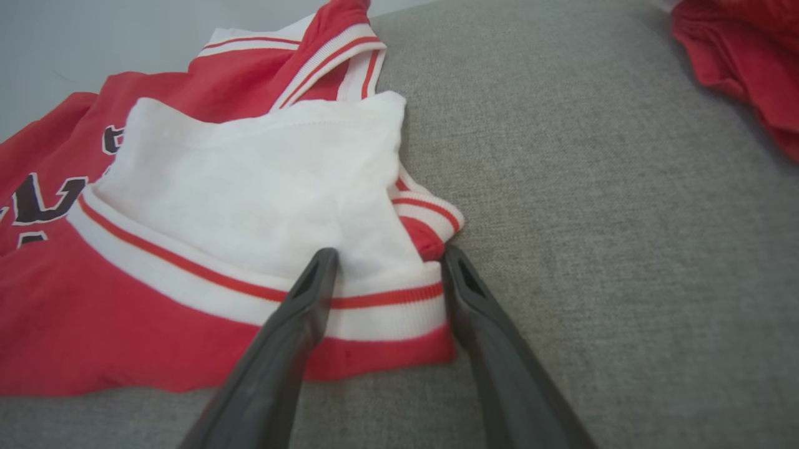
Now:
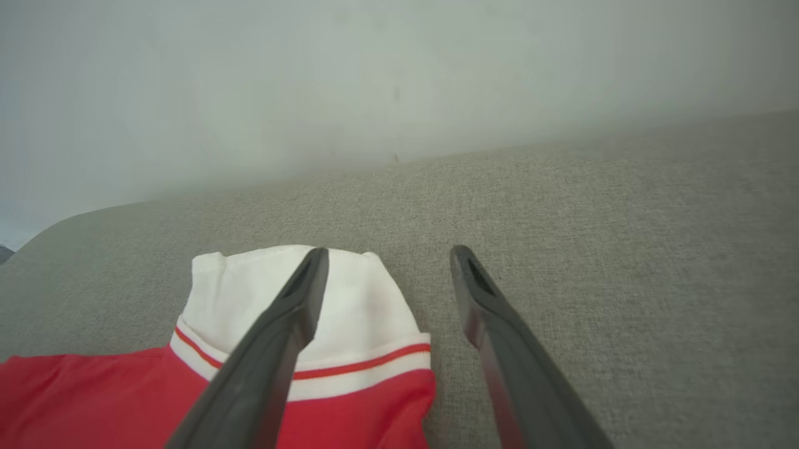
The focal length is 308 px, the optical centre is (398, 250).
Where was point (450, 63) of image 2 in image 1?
out of view
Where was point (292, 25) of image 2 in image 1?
out of view
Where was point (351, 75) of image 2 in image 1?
out of view
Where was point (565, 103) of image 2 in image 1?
out of view
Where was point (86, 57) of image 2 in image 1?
out of view
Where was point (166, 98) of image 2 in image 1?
out of view
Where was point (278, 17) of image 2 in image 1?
out of view
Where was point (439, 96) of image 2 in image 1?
out of view
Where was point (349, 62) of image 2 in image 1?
out of view
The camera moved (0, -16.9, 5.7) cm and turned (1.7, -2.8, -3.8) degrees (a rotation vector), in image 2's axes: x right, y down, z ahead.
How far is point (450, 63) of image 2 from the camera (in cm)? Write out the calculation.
Match in image 1: out of view, so can't triangulate
Depth by eye: about 29.9 cm
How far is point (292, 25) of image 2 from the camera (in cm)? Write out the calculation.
Match in image 1: out of view, so can't triangulate
Depth by eye: about 29.6 cm
